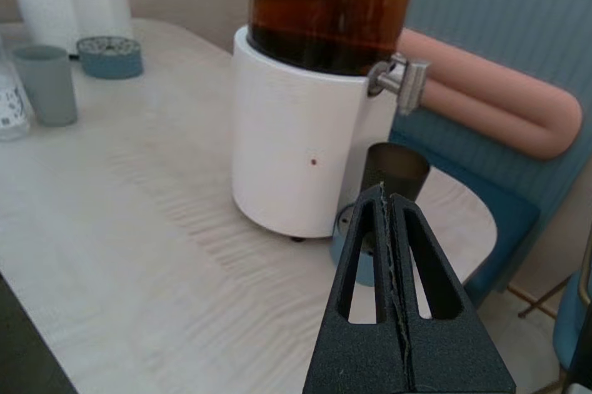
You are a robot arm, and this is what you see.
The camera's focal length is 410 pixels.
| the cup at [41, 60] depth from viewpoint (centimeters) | 66.5 |
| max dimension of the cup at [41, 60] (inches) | 5.2 |
